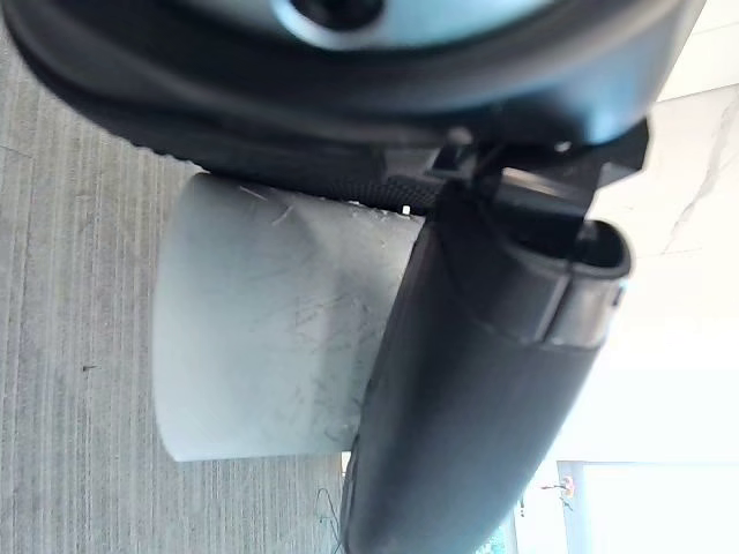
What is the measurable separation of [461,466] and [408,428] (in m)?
0.012

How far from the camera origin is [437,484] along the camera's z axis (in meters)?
0.067

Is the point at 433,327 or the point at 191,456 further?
the point at 191,456

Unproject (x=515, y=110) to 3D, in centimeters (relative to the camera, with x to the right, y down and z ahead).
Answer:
(1.8, -2.4, 4.7)

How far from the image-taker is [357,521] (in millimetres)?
77

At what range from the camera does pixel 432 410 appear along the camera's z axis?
63 millimetres

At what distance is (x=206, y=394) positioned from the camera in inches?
3.14

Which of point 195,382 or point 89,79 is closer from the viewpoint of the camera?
point 89,79

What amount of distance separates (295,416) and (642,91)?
8.6 cm

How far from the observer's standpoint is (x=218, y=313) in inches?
3.13

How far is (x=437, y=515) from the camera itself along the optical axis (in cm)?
6.9

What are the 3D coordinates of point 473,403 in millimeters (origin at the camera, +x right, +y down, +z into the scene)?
(15, 20, 61)

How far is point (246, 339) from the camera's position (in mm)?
80

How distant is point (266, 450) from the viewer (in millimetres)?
82

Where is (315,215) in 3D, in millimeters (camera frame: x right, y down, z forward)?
(-17, -18, 84)

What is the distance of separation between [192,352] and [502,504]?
0.242 feet

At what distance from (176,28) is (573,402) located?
8.2cm

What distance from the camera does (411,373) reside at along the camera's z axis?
2.53 inches

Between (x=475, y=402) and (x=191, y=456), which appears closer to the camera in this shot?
(x=475, y=402)

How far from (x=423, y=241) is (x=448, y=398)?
0.093ft

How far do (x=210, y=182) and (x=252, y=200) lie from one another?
1.0cm
